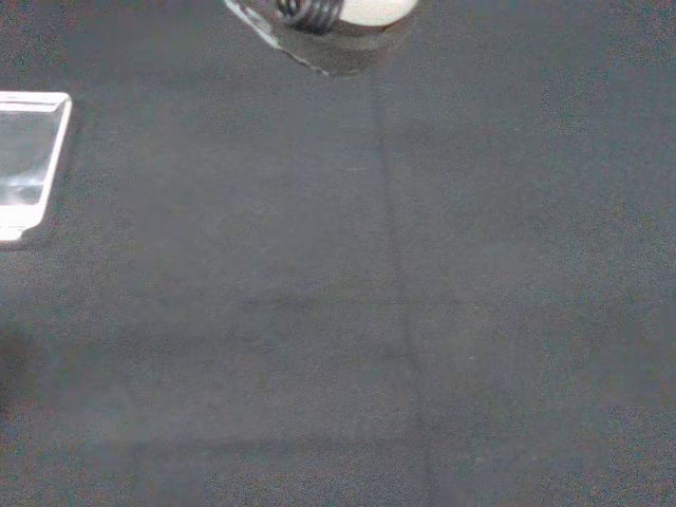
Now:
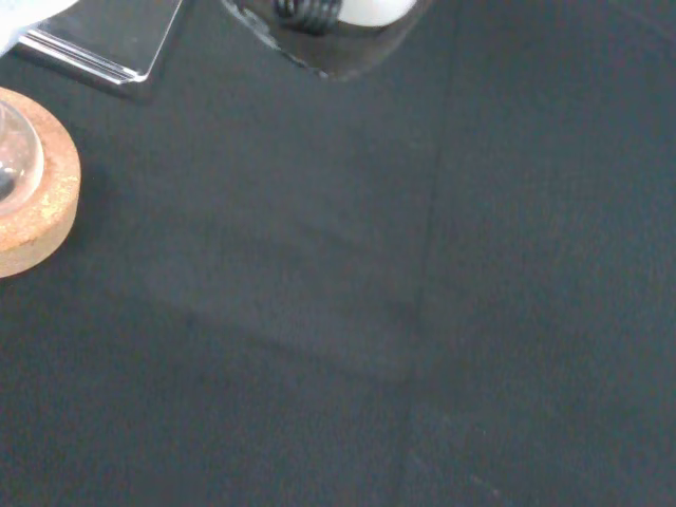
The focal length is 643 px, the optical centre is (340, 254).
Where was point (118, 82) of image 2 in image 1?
[16, 238]
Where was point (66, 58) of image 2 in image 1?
out of view
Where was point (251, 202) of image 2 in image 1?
[184, 296]
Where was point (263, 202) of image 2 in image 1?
[197, 291]
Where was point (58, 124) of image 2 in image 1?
out of view
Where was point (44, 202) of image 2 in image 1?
out of view
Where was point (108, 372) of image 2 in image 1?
out of view
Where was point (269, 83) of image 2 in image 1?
[176, 169]
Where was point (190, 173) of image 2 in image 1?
[110, 293]
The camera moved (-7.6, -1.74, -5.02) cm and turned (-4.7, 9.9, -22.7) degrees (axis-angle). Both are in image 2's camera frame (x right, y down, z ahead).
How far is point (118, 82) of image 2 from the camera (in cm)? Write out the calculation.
In image 1: (16, 238)
Lens distortion: small
With the camera's turn undone = (16, 238) rotated by (4.7, -9.9, 22.7) degrees = (-94, 18)
Shift in x = -94 − 118 = -212 px
Pixels from centre = -94 − 340 = -434 px
Depth = (focal length × move right − pixels from centre × move ahead) / shift = (643 × (-7.6) − (-434) × (-5.02)) / (-212) = (-4886.8 − 2178.68) / (-212) = -7065.48 / (-212) = 33.3 cm
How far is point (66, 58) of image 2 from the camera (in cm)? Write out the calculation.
In image 1: out of view, so can't triangulate
Depth ≈ 33.1 cm
